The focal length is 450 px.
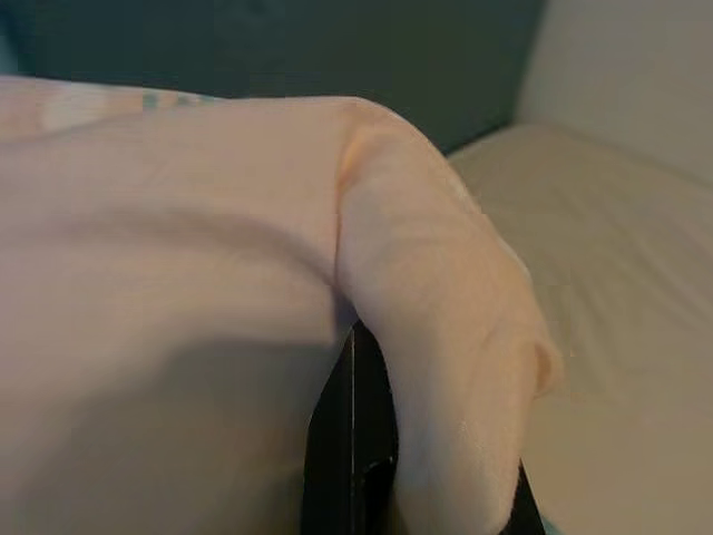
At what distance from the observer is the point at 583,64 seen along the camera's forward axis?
33.92 inches

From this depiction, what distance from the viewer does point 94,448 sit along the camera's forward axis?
0.084 metres

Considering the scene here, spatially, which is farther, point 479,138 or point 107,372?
point 479,138

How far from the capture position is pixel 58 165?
0.105m

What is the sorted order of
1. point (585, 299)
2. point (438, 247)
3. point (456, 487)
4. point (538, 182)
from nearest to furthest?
point (456, 487) → point (438, 247) → point (585, 299) → point (538, 182)

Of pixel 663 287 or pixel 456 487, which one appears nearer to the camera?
pixel 456 487

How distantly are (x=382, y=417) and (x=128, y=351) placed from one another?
56 millimetres

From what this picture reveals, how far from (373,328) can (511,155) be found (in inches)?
34.01

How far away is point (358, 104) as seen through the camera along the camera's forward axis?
0.135 meters

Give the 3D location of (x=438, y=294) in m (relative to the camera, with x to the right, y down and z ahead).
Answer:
(0.014, 0.005, 0.079)

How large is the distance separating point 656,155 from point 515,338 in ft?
3.244

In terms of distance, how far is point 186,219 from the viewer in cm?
10.7

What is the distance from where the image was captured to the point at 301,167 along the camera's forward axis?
0.395 ft

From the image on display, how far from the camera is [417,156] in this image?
125 millimetres

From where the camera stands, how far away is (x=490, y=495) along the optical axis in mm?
58

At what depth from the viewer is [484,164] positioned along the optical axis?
83.9 centimetres

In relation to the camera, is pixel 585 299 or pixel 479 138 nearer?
pixel 585 299

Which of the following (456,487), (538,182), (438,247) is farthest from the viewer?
(538,182)

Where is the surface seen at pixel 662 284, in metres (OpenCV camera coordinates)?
(0.413, 0.028, 0.615)

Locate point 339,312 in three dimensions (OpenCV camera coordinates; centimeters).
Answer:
(-0.4, 1.2, 10.9)

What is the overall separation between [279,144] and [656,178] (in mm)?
930

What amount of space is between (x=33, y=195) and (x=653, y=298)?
676mm

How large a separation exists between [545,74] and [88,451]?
1.016m
